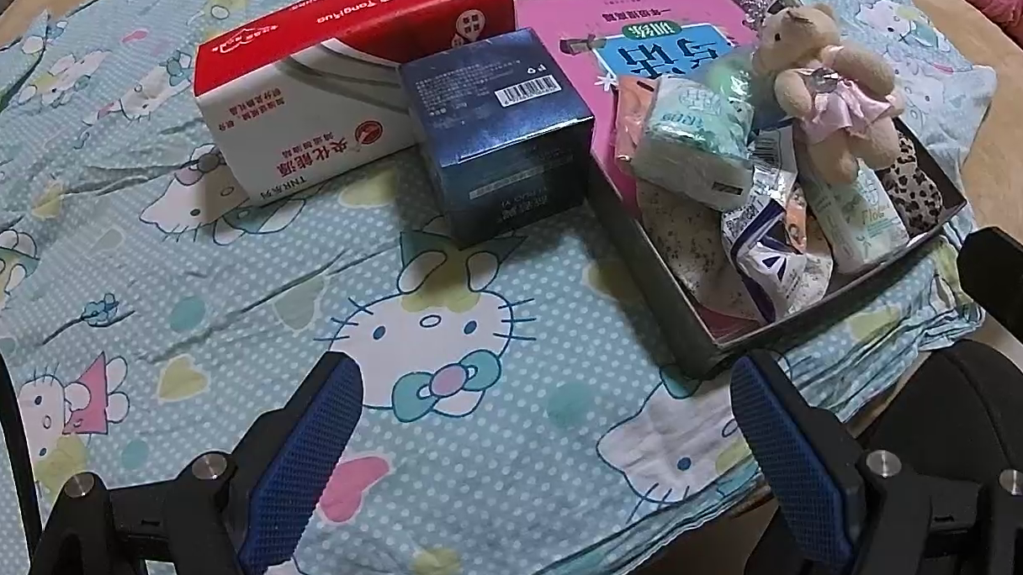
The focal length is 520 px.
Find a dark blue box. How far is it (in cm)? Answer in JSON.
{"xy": [501, 133], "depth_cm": 22.2}
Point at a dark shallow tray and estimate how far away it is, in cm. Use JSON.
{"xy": [615, 212], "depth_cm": 25.0}
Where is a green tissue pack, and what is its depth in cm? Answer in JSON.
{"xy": [691, 141], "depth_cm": 20.7}
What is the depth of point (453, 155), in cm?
21.4
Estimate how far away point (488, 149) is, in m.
0.217
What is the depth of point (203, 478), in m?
0.065
